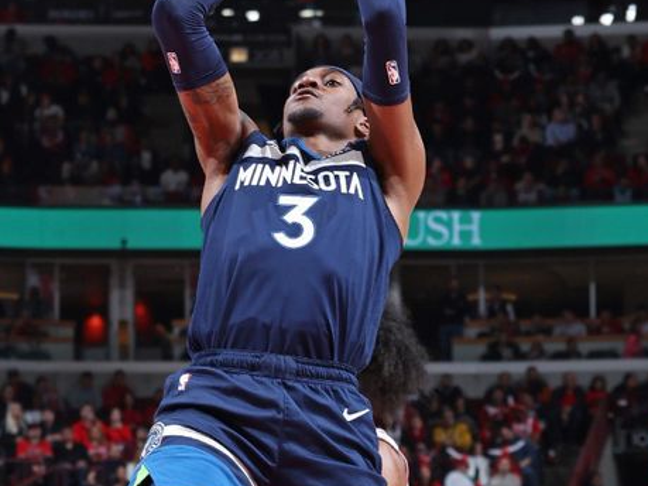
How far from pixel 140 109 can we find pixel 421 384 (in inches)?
1055

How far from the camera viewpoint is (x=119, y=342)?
3287 centimetres

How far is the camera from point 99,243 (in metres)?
32.1

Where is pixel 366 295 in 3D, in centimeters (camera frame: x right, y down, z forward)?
(12, 15, 553)

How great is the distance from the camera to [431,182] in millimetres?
32485

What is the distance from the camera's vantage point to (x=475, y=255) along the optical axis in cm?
3328

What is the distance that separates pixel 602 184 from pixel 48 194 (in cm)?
918

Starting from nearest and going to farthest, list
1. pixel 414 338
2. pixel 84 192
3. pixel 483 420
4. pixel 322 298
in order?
pixel 322 298, pixel 414 338, pixel 483 420, pixel 84 192

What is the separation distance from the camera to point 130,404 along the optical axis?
28.1m

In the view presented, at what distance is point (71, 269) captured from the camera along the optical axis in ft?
112

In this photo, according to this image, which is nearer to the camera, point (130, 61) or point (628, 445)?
point (628, 445)

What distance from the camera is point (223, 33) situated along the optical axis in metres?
34.1

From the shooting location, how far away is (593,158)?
108 feet

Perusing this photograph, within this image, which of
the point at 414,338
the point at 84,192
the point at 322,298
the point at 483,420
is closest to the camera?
the point at 322,298

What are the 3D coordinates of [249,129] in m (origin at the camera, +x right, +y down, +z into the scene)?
(-0.23, -0.35, 5.95)

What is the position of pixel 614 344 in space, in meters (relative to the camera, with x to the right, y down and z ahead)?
(4.61, 1.60, 30.95)

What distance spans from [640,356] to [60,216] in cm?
969

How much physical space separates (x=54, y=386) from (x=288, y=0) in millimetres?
9012

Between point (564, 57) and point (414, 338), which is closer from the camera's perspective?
point (414, 338)

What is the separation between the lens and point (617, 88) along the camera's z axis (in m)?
33.8

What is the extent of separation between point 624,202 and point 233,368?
89.7ft

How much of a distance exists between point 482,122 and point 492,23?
112 inches

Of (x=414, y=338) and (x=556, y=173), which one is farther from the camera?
(x=556, y=173)
